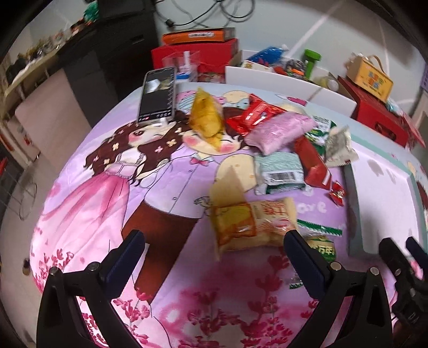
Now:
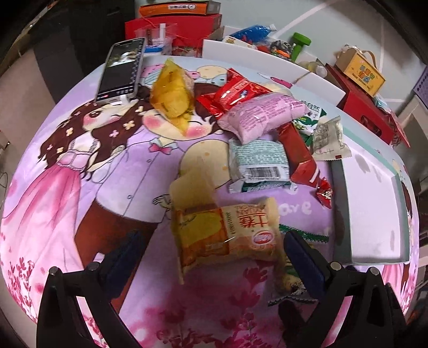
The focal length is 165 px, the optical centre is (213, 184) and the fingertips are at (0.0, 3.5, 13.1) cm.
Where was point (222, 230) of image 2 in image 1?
[250, 218]
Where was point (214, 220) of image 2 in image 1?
[244, 210]
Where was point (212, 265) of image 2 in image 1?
[243, 250]
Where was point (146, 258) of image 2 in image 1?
[187, 246]
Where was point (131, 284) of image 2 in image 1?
[171, 269]
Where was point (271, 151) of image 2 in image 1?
[288, 160]
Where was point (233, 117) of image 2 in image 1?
[256, 134]
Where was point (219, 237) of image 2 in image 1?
[248, 223]
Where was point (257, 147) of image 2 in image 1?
[276, 157]
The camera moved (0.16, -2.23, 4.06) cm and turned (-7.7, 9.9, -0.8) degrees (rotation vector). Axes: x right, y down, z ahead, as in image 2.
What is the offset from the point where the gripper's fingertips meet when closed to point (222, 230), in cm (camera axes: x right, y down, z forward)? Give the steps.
In image 1: (250, 218)
Lens distortion: small
With the camera's turn undone = (250, 218) rotated by (7.7, -9.9, 0.8) degrees = (220, 195)
Shift in y = 195 - 230 = -35 px
Pixels from centre = 195 - 184 = 11 px
Depth = (focal length * move down - pixels from centre * move ahead) / shift = (165 * (-2.23) - 11 * 4.06) / (-35) = (-367.95 - 44.66) / (-35) = -412.61 / (-35) = 11.8 cm
Right of the camera = (x - centre x) * depth / focal length = (222 - 213) * 11.8 / 165 = 0.6 cm
Down from the camera = (y - centre y) * depth / focal length = (230 - 184) * 11.8 / 165 = 3.3 cm
Offset = (right, down, depth) - fingertips = (0.6, 3.3, 11.8) - (0.0, 3.5, 13.1) = (0.6, -0.2, -1.3) cm
Would closing now pinch that exact spot? yes
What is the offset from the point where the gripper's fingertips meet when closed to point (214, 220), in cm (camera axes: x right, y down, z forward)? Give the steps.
In image 1: (244, 210)
Lens distortion: small
With the camera's turn undone = (244, 210) rotated by (7.7, -9.9, 0.8) degrees = (215, 188)
Shift in y = 188 - 220 = -32 px
Pixels from centre = 188 - 184 = 4 px
Depth = (focal length * move down - pixels from centre * move ahead) / shift = (165 * (-2.23) - 4 * 4.06) / (-32) = (-367.95 - 16.24) / (-32) = -384.19 / (-32) = 12.0 cm
Right of the camera = (x - centre x) * depth / focal length = (214 - 213) * 12.0 / 165 = 0.1 cm
Down from the camera = (y - centre y) * depth / focal length = (220 - 184) * 12.0 / 165 = 2.6 cm
Offset = (right, down, depth) - fingertips = (0.1, 2.6, 12.0) - (0.0, 3.5, 13.1) = (0.1, -0.9, -1.1) cm
Would closing now pinch that exact spot? maybe
